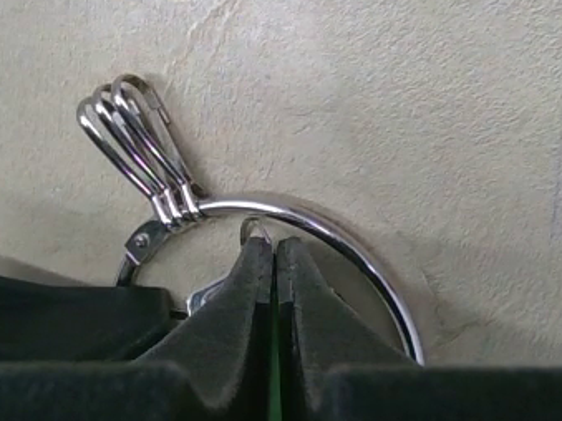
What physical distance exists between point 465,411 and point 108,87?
14.0cm

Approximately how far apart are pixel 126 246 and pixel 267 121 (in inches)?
2.02

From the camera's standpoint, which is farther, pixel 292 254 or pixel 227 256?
pixel 227 256

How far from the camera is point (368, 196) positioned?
0.471ft

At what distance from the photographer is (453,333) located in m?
0.145

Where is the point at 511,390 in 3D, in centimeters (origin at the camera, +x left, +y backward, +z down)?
(-1.2, -3.4, 0.9)

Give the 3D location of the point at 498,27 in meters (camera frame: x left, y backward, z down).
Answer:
(-0.042, -0.124, -0.036)

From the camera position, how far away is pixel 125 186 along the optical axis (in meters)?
0.166

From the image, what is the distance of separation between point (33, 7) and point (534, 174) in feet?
0.413

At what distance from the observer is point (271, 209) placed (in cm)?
15.1

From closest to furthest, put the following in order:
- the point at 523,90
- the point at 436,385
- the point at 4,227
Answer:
the point at 436,385 → the point at 523,90 → the point at 4,227

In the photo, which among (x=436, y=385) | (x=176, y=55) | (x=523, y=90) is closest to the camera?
(x=436, y=385)

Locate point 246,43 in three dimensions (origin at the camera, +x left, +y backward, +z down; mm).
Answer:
(8, -144, -37)

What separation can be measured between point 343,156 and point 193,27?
1.80 inches

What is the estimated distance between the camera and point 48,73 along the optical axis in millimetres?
166

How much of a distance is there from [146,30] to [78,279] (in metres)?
0.072

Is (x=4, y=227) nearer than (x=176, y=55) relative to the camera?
No

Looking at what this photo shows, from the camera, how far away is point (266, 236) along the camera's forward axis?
0.510 ft

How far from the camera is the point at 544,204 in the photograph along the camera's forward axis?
13.0 cm

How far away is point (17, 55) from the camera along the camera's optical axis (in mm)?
168

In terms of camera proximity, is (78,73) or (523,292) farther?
(78,73)

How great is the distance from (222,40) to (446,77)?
0.050 m

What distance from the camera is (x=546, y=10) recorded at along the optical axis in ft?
0.395
